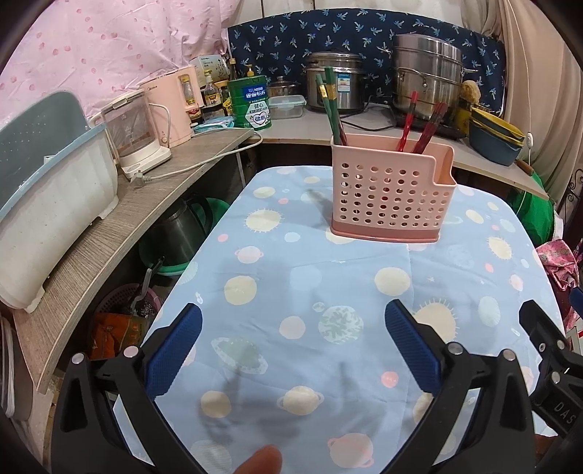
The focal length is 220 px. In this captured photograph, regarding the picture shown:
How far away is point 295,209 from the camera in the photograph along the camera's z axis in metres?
0.413

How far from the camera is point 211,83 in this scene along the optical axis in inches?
30.04

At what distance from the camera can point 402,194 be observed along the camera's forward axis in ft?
0.905

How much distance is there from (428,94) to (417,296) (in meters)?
0.687

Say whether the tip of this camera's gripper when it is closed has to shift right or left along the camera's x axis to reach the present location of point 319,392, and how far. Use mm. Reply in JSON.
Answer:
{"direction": "right", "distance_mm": 28}

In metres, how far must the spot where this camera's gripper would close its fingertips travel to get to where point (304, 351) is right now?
0.133

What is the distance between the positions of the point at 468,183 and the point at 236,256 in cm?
75.5

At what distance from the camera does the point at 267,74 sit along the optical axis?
1003 mm

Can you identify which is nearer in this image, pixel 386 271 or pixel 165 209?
pixel 386 271

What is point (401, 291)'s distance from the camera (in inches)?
10.35

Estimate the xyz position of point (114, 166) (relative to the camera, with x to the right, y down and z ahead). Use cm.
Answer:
(-37.5, -14.9, 34.7)

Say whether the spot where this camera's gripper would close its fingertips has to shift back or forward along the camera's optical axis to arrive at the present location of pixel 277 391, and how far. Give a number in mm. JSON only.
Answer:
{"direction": "forward", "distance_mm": 63}

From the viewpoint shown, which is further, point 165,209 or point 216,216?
point 216,216

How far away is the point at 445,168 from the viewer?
280 mm

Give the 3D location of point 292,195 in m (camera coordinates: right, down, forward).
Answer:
(0.002, -0.083, 0.449)

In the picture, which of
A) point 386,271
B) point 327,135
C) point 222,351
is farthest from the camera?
point 327,135

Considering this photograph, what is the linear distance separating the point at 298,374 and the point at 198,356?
12.0 cm

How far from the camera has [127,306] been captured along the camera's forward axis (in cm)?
50.5

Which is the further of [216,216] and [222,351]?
[216,216]

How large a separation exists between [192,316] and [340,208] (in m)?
0.274

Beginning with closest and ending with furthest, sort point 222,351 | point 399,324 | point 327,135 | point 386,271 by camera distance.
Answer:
point 399,324, point 222,351, point 386,271, point 327,135

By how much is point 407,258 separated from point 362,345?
150 mm

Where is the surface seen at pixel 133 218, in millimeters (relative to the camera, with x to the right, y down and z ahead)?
(-286, -33, 332)

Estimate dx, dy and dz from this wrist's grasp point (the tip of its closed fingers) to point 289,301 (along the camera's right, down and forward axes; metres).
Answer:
(-0.002, 0.047, 0.145)

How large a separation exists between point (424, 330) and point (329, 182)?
43.4 cm

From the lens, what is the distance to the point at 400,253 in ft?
1.016

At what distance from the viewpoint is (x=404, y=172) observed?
0.257 metres
